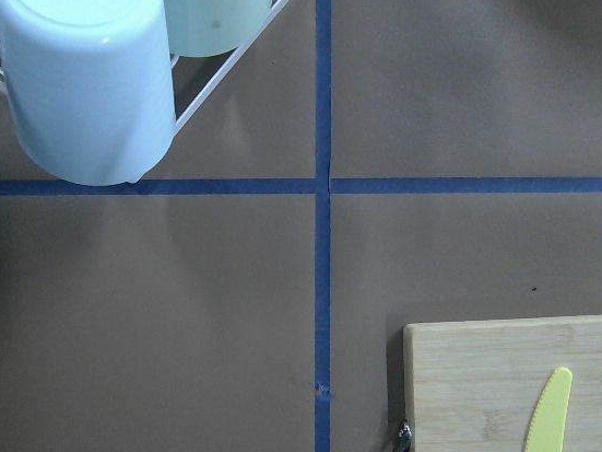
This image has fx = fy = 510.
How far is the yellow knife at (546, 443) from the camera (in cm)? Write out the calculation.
Real size ≈ 2.3 cm
Endpoints: (526, 441), (562, 445)
Size in pixels = √((562 − 526)² + (445 − 441)²) = 36 px
Distance = focal length × real size ÷ size in pixels = 510 × 2.3 ÷ 36 = 32.6 cm
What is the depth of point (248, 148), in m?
0.328
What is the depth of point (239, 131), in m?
0.328
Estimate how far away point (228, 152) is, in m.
0.328
